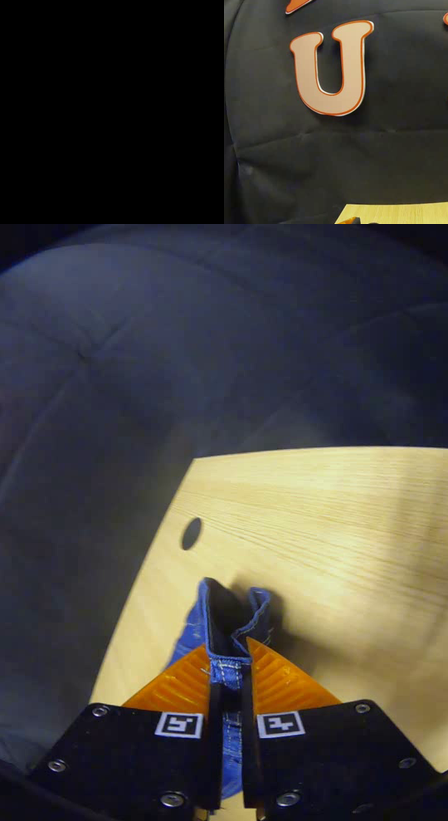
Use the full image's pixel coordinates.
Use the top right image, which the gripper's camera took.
excess range of the point at (317,111) relative to the black wall located at (406,161) - 9.7 cm
excess range of the point at (298,157) relative to the table located at (429,222) - 22.4 cm
deeper object, the point at (386,219) vs the point at (381,4) - the point at (386,219)
the point at (446,177) depth (from camera) - 47.9 cm
estimated depth of the point at (401,134) - 51.2 cm
the point at (334,96) depth value - 57.0 cm
the table located at (429,222) to the point at (446,177) dist - 18.8 cm
